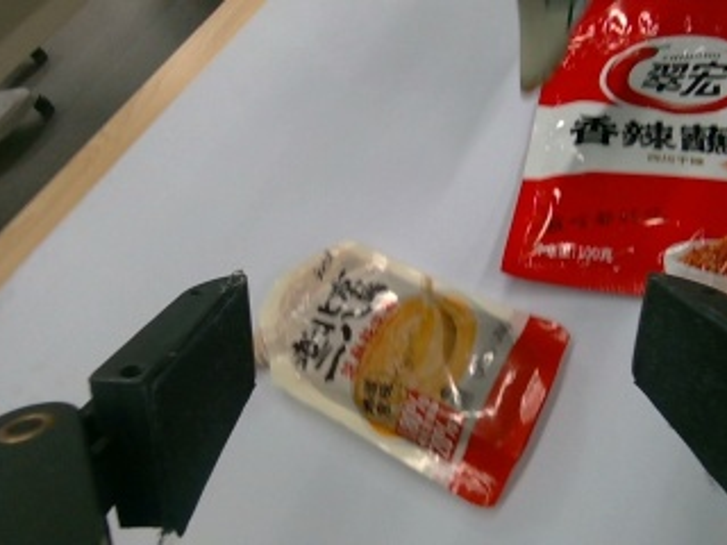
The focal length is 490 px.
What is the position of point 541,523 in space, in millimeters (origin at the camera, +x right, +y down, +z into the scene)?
(75, 105, 201)

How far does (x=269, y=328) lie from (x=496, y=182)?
0.508ft

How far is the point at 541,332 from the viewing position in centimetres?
22.7

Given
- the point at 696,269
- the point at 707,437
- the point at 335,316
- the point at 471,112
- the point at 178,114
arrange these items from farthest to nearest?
the point at 178,114 > the point at 471,112 > the point at 335,316 > the point at 696,269 > the point at 707,437

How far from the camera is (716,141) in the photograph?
9.67 inches

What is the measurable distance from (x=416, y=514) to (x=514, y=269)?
0.406 ft

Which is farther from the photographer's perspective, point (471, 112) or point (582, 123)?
point (471, 112)

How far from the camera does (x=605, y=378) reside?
219 mm

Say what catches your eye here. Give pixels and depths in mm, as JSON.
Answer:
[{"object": "sachet", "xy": [410, 375], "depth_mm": 231}]

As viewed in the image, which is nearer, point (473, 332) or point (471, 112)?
point (473, 332)

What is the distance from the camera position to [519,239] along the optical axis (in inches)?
9.84

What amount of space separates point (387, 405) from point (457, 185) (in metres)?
0.14

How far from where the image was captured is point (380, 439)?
0.23 m

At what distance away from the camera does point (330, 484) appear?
23.7 centimetres

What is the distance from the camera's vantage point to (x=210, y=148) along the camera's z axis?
1.251 feet

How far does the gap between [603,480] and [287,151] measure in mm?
278

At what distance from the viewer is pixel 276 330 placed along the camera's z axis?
0.28 m

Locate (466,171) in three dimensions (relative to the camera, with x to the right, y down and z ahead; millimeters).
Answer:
(63, -61, 296)
